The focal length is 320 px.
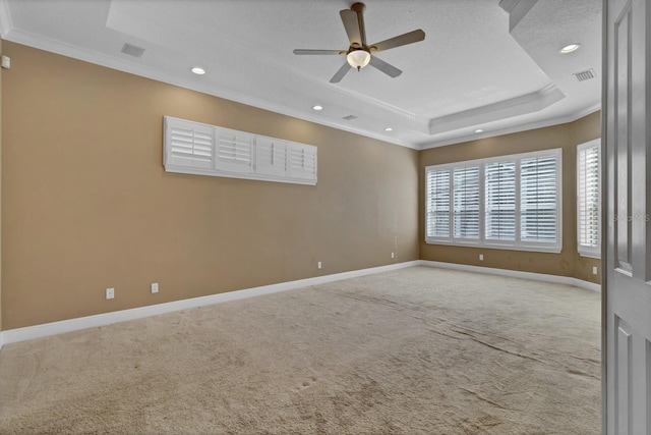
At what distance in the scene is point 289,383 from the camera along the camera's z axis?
2.29 meters

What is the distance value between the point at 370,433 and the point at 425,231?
656cm

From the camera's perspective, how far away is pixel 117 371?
8.09 ft

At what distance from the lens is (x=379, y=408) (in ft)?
6.53

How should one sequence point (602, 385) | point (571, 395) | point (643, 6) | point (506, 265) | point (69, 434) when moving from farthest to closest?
point (506, 265)
point (571, 395)
point (69, 434)
point (602, 385)
point (643, 6)

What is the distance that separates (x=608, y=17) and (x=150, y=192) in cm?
423

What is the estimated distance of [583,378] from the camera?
2342 millimetres

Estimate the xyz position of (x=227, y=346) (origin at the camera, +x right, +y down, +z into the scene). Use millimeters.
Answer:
(-905, 1191, 2926)

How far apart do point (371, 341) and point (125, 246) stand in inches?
117

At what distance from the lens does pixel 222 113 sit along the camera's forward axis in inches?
179

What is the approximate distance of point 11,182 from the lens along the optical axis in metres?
3.04

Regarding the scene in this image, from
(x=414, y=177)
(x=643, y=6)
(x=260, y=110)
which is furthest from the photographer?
(x=414, y=177)

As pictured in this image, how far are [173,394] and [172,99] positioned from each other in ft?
11.4

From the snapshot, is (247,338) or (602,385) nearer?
(602,385)

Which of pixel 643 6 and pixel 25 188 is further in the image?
pixel 25 188

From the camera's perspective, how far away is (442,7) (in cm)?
303

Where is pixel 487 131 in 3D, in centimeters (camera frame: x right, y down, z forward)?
(341, -180, 667)

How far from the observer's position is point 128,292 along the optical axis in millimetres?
3699

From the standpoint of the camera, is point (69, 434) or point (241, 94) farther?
point (241, 94)

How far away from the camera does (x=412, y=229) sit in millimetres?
7758

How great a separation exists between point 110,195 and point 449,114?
6.03 meters

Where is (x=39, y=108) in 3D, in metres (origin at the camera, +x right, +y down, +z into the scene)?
(-2.87, -1.09, 3.18)

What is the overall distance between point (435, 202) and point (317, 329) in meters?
5.34
